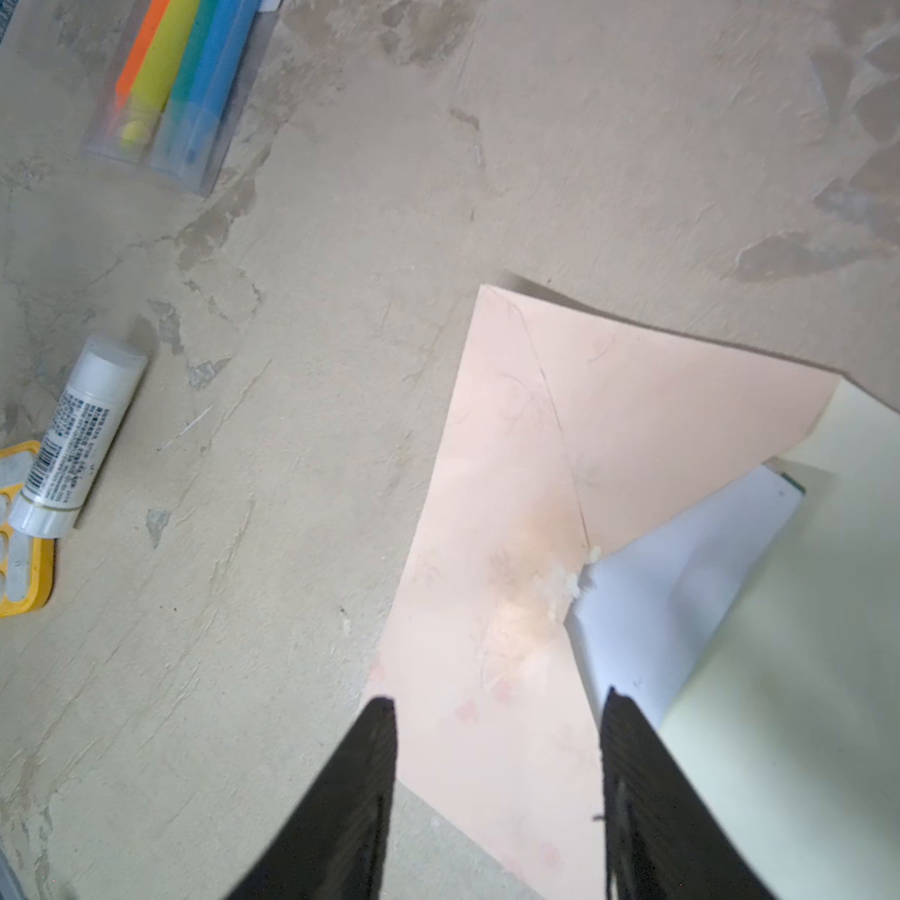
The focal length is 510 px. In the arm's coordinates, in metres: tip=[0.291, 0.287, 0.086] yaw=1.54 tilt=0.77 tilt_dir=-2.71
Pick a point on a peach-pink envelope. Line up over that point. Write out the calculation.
Peach-pink envelope: pixel (505, 467)
Spot straight below the gripper: (580, 664)
Error right in the image ~ -0.024 m
Error up in the image ~ 0.058 m
Image right, in the arm's axes = (cos(yaw), sin(yaw)) = (cos(1.54), sin(1.54)) = (0.031, 1.000)
Image up, in the arm's axes = (-sin(yaw), cos(yaw)) = (-1.000, 0.031)
Move = error right * image right + error up * image up = -0.024 * (0.031, 1.000) + 0.058 * (-1.000, 0.031) = (-0.059, -0.022) m
New position = tip + move = (0.291, 0.287) + (-0.059, -0.022) = (0.232, 0.265) m
Length of the move = sqrt((-0.059)**2 + (-0.022)**2) = 0.063 m
Lined up before the move (within 0.02 m)? 0.063 >= 0.02, so no
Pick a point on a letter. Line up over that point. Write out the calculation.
Letter: pixel (667, 576)
Spot straight below the gripper: (580, 664)
Error right in the image ~ 0.027 m
Error up in the image ~ 0.025 m
Image right, in the arm's axes = (cos(yaw), sin(yaw)) = (cos(1.54), sin(1.54)) = (0.031, 1.000)
Image up, in the arm's axes = (-sin(yaw), cos(yaw)) = (-1.000, 0.031)
Move = error right * image right + error up * image up = 0.027 * (0.031, 1.000) + 0.025 * (-1.000, 0.031) = (-0.024, 0.028) m
New position = tip + move = (0.291, 0.287) + (-0.024, 0.028) = (0.267, 0.315) m
Length of the move = sqrt((-0.024)**2 + 0.028**2) = 0.037 m
Lined up before the move (within 0.02 m)? 0.037 >= 0.02, so no
